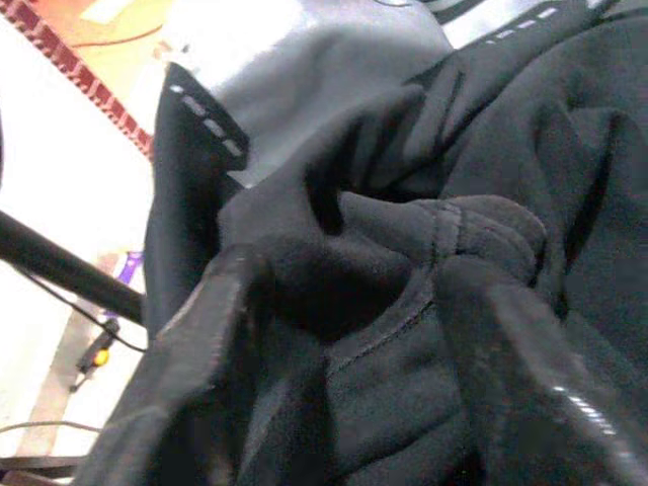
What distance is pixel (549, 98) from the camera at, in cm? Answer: Around 13.0 centimeters.
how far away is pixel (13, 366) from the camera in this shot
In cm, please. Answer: 78.7 centimeters, roughly.
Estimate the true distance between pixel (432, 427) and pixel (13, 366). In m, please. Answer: Estimated: 0.970 meters.
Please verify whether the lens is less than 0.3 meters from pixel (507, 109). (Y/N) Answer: Y
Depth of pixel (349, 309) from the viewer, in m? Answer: Estimated at 0.113 meters.
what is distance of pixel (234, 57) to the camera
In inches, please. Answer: It's 5.5 inches away.
